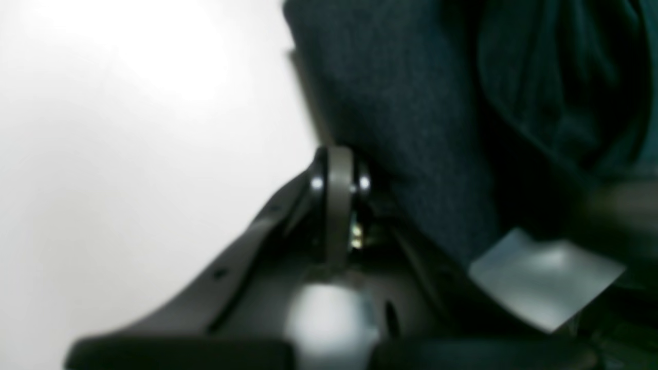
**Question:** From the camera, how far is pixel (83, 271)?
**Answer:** About 0.085 metres

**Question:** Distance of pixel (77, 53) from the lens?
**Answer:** About 0.083 metres

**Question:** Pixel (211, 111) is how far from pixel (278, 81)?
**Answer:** About 0.027 metres

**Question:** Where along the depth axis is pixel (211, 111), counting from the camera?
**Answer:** About 0.097 metres

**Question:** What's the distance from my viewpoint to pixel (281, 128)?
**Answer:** About 0.106 metres

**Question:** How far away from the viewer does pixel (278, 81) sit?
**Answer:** About 0.105 metres

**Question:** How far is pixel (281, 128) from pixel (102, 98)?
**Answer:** About 0.056 metres

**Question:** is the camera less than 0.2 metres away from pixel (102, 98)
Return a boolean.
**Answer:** True

